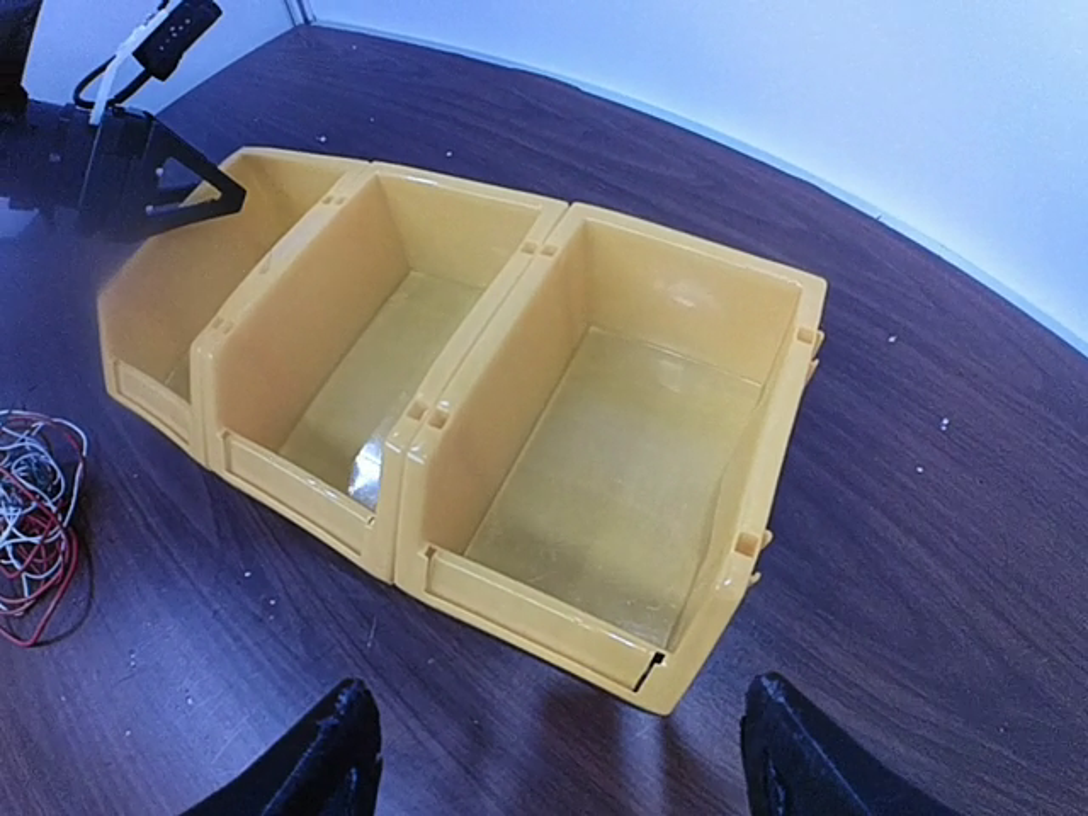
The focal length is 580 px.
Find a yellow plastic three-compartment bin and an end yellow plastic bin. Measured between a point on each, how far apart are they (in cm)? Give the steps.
Yellow plastic three-compartment bin: pixel (522, 400), depth ≈ 25.4 cm
End yellow plastic bin: pixel (595, 459), depth ≈ 27.1 cm
Difference in the image plane ≈ 4.4 cm
Depth difference = 27.1 - 25.4 = 1.7 cm
Straight-line distance = √(difference in the image plane² + depth difference²) = √(4.4² + 1.7²) = 4.7 cm
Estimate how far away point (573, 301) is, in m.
0.266
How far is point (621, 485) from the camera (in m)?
0.263
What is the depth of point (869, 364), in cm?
28.8
